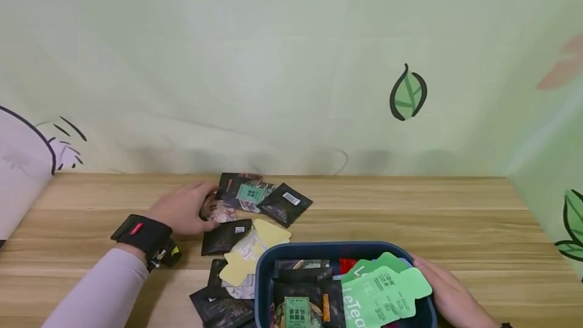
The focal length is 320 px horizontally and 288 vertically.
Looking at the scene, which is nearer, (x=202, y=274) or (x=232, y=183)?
(x=202, y=274)

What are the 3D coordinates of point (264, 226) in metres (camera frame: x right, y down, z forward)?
(-0.051, 0.131, 0.594)

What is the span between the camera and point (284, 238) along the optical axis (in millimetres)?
576

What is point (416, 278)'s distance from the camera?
448 millimetres

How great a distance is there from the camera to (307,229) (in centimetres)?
60.0

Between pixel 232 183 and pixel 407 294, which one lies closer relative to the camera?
pixel 407 294

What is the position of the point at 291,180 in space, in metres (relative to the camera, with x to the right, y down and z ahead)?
(0.000, 0.039, 0.684)

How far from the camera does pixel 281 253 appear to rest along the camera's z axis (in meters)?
0.515

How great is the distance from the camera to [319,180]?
69.4cm

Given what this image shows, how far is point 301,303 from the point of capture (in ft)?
1.474

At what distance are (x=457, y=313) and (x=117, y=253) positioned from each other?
46.6cm

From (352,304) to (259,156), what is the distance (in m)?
0.354

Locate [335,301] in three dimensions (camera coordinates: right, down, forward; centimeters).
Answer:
(6.0, 21.4, 44.3)

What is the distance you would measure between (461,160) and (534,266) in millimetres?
238

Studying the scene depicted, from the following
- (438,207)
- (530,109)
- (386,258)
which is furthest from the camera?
(438,207)

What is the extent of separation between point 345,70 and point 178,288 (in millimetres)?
473

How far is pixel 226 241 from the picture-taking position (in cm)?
56.5

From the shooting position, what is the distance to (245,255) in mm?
541

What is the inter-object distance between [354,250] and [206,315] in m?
0.252

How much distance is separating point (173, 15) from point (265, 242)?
1.419 ft

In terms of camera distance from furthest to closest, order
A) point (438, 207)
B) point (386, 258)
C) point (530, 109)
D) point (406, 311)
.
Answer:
1. point (438, 207)
2. point (530, 109)
3. point (386, 258)
4. point (406, 311)

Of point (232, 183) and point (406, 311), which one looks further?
point (232, 183)

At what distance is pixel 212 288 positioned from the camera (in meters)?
0.500
